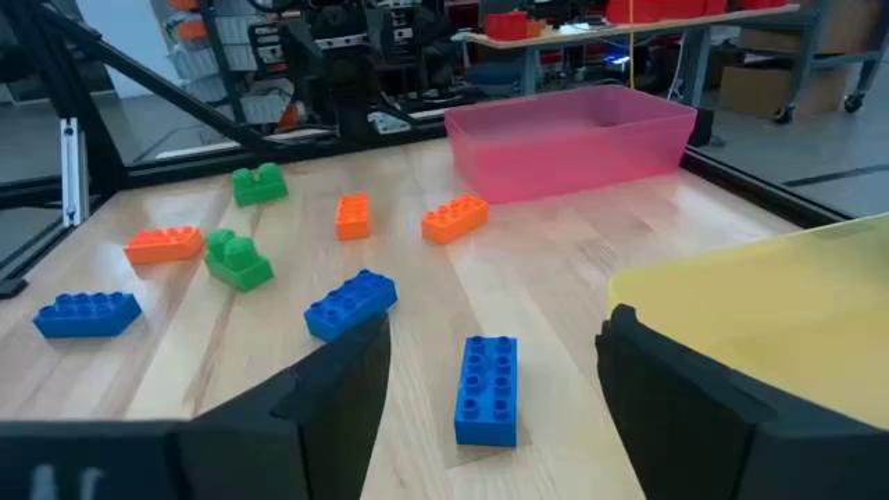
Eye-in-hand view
(1) First claim: the small blue studded plastic brick near 85,314 is closer to the camera than the blue block near 486,414. Second claim: the blue block near 486,414 is closer to the camera than the small blue studded plastic brick near 85,314. Which should be rejected, the second claim or the first claim?
Solution: the first claim
(2) Suppose a haze effect is added that grows stronger toward the bottom of the picture; which of the blue block near 486,414 or the green block near 239,265 looks hazier?
Solution: the blue block
(3) Pushing the blue block near 486,414 away from the small blue studded plastic brick near 85,314: right or left, camera view?
Solution: right
(4) Sweeping the gripper from the image's left edge toward its right edge, which object does it meet first, the small blue studded plastic brick near 85,314 or the blue block near 486,414?
Solution: the small blue studded plastic brick
(5) Taking image rows numbered from the top, is the row of the green block near 239,265 minus the row of the blue block near 486,414 negative or positive?
Solution: negative
(6) Pulled directly away from the camera, would the blue block near 486,414 lead the way ahead of the green block near 239,265?
Solution: no
